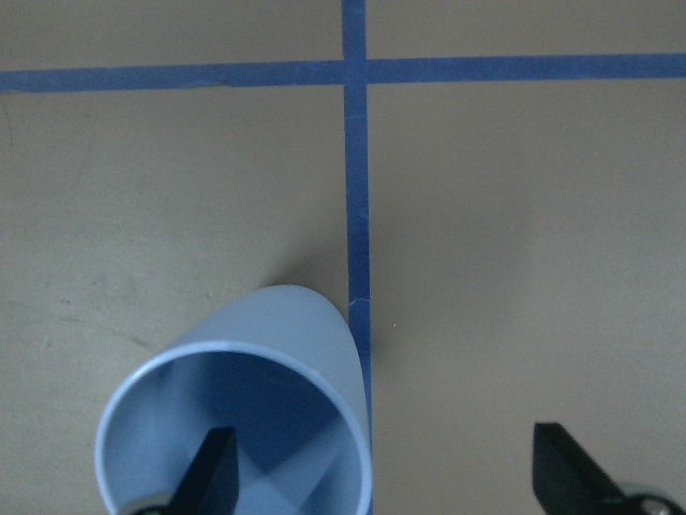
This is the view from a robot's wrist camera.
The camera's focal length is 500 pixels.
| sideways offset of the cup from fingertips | 1.9 inches left |
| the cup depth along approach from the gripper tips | 2.9 inches |
